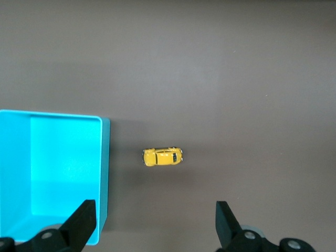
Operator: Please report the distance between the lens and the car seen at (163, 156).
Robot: 53.6cm
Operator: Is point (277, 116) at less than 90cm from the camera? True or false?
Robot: true
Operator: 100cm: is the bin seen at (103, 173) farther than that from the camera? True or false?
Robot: false
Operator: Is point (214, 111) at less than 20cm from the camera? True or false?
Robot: false
